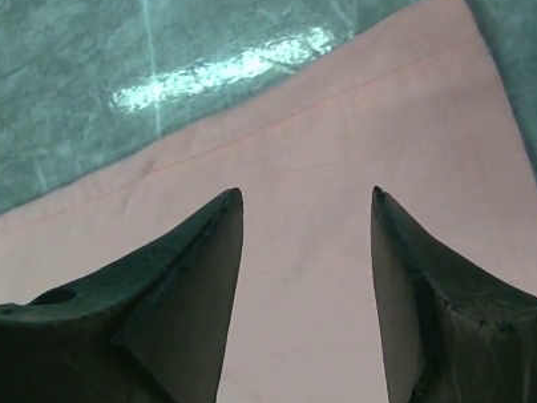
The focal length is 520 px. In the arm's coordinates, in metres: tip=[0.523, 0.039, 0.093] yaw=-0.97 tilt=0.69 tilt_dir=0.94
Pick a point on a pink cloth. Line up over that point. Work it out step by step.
Pink cloth: pixel (402, 112)
Where the gripper would land: (360, 140)
Gap right in the picture ≈ 0.017 m
Gap up in the picture ≈ 0.013 m
Picture right, in the arm's axes = (cos(yaw), sin(yaw)) = (cos(-0.97), sin(-0.97)) = (0.565, -0.825)
Picture up, in the arm's axes = (-sin(yaw), cos(yaw)) = (0.825, 0.565)
Move = gap right * picture right + gap up * picture up = 0.017 * (0.565, -0.825) + 0.013 * (0.825, 0.565) = (0.020, -0.007) m
New position = tip + move = (0.523, 0.039) + (0.020, -0.007) = (0.543, 0.032) m
Length of the move = sqrt(0.020^2 + (-0.007)^2) = 0.021 m
Already lined up (within 0.02 m)? 0.021 >= 0.02, so no
